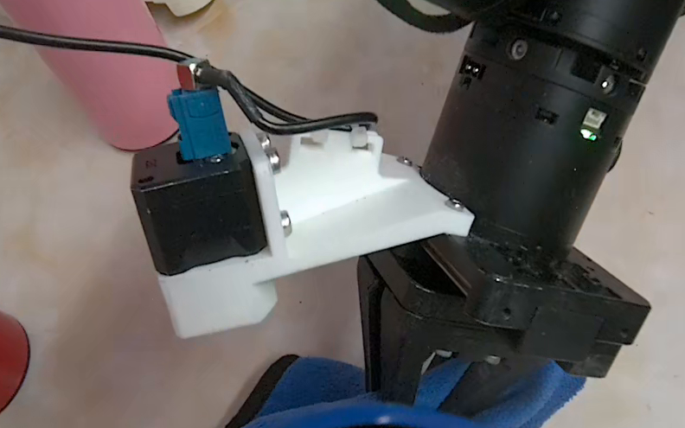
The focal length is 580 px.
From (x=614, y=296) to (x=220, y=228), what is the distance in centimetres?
11.6

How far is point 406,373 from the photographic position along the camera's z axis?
188mm

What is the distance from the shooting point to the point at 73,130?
407 mm

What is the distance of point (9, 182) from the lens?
1.286ft

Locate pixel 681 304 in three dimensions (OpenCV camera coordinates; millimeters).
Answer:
(171, 43, 281)

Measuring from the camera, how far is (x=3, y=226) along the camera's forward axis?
0.37 meters

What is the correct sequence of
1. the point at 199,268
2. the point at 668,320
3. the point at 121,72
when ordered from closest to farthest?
the point at 199,268
the point at 668,320
the point at 121,72

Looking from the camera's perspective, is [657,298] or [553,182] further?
[657,298]

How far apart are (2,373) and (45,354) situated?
0.079 ft

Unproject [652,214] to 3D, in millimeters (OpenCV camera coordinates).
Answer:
(168, 1, 308)

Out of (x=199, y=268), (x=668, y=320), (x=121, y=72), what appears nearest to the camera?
(x=199, y=268)

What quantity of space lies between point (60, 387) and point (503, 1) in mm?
285

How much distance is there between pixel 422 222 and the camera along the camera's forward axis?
0.556 ft

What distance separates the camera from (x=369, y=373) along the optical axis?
0.21 meters

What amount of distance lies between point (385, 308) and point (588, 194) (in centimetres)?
7.4

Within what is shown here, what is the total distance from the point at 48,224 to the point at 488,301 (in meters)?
0.31

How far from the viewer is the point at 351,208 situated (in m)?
0.18

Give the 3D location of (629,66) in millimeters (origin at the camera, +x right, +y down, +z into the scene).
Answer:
(81, -38, 165)

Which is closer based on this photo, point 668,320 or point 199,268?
point 199,268

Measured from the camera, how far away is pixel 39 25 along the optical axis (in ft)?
1.00

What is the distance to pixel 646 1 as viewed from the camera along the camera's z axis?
159mm

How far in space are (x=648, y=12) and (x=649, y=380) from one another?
6.92 inches
